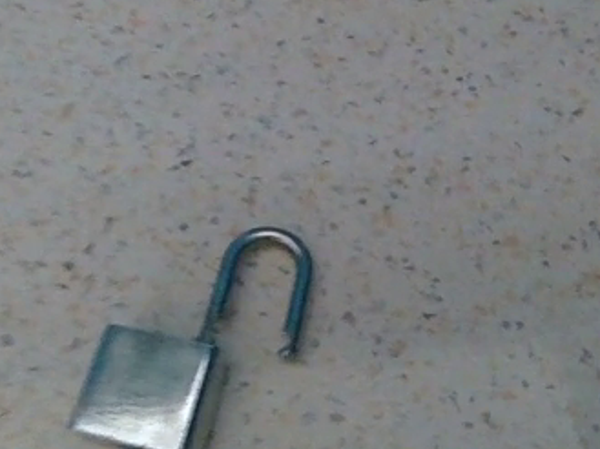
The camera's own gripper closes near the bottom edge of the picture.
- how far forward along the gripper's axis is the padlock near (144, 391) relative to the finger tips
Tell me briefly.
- 5.5 centimeters more.
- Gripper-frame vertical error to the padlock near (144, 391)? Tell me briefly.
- Move the gripper 4.3 centimeters down.
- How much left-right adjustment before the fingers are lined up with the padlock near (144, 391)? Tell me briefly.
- For the padlock near (144, 391): 3.5 centimeters to the left.
